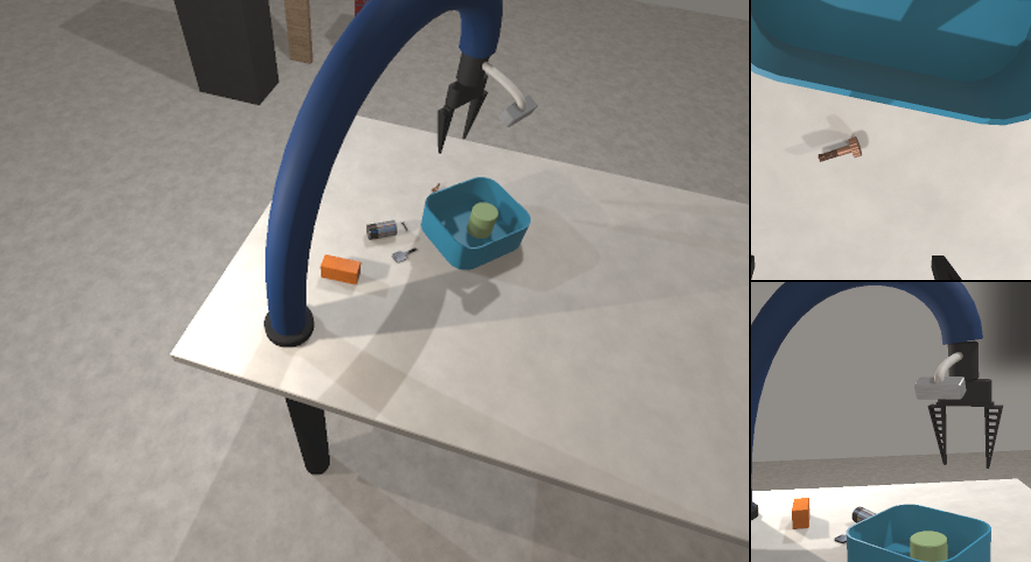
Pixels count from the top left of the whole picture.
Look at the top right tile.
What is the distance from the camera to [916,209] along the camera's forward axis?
331mm

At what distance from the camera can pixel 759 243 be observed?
1.093 ft

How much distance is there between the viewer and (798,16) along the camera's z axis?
10.10 inches

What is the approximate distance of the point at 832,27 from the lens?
0.262m

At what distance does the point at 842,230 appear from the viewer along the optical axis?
0.334 m

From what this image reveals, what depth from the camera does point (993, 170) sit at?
1.056 feet

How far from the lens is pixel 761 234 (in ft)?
1.082
